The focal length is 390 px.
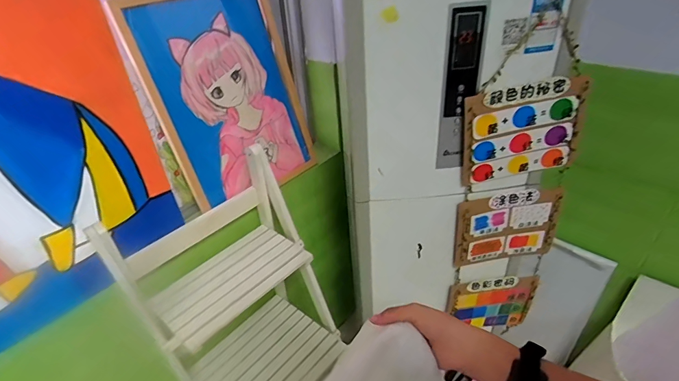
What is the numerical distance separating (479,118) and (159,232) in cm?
81.3

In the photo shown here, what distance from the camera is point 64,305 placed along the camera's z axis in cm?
81.6

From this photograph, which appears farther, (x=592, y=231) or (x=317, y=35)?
(x=592, y=231)

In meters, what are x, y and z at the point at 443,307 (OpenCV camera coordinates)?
(0.341, 0.384, 1.271)

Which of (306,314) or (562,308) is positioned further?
(562,308)

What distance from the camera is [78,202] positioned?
2.599 ft

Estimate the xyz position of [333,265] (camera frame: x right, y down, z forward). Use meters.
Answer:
(-0.024, 0.305, 1.570)

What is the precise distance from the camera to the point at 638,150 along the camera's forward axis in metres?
1.199

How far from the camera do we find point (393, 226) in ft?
3.587

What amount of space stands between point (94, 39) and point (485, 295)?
1.272 meters

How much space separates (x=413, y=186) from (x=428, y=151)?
0.109 m

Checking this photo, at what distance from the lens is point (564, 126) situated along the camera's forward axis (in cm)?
102.8

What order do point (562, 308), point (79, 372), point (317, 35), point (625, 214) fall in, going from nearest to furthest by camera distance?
point (79, 372)
point (317, 35)
point (625, 214)
point (562, 308)

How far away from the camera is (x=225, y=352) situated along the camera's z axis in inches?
44.05

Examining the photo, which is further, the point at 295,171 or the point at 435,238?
the point at 295,171

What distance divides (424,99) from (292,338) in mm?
809

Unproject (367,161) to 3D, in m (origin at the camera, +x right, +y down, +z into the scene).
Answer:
(0.070, -0.072, 0.955)

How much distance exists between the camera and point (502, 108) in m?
0.934

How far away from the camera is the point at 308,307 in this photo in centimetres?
125.5

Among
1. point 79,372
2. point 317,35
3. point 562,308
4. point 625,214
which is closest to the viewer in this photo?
point 79,372

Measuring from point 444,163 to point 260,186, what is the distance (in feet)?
1.618

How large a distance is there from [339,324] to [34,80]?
4.534 feet

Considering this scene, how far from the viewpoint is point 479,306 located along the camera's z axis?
132.2 centimetres
